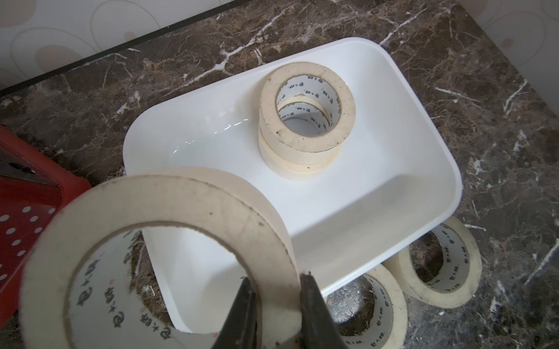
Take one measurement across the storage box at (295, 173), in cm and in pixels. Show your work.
Actual span ≈ 25.2 cm
Edge pixels: (236, 75), (357, 276)
Span in pixels = sqrt((357 - 236)^2 + (276 - 75)^2) = 235 px
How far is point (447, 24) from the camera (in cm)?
38.8
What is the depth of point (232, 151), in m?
0.291
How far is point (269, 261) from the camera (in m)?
0.073
